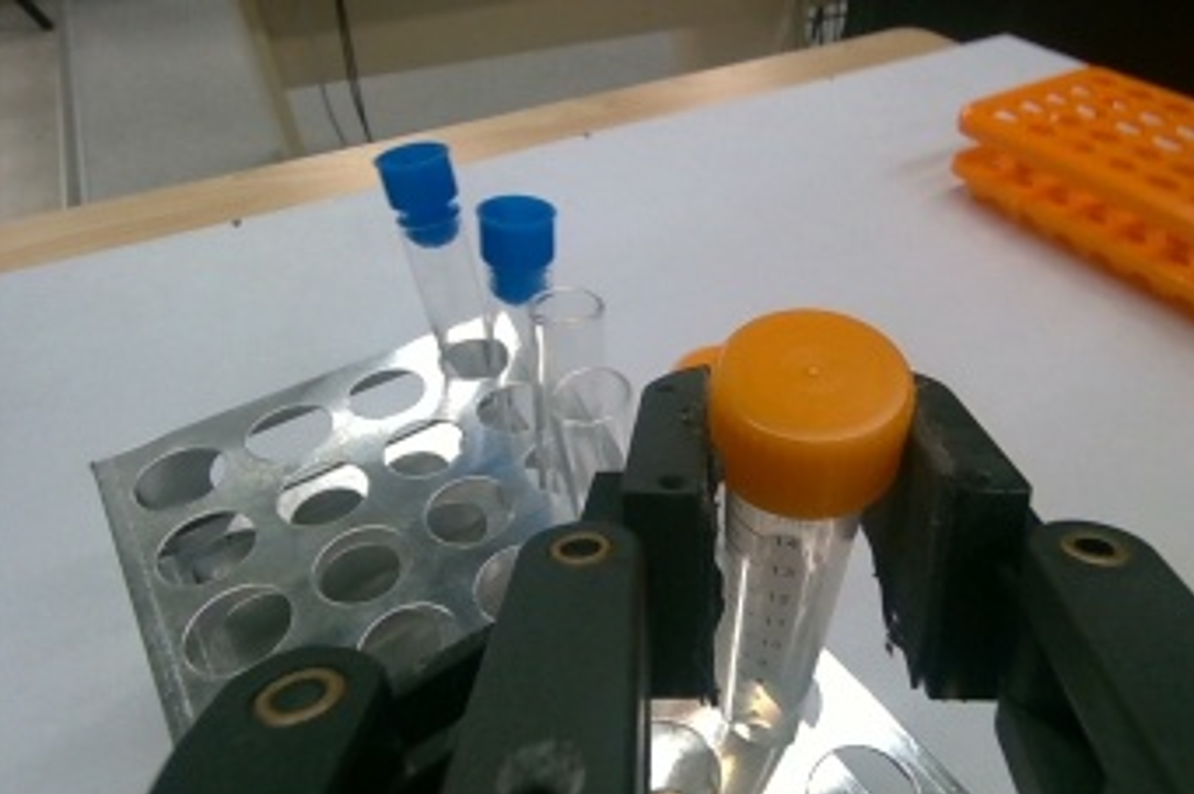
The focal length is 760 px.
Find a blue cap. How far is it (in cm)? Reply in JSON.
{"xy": [516, 218], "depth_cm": 15.5}
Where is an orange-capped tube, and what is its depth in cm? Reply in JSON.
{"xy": [810, 376], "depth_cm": 9.4}
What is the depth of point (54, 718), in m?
0.198
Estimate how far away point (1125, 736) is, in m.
0.054
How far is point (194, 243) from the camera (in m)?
0.367
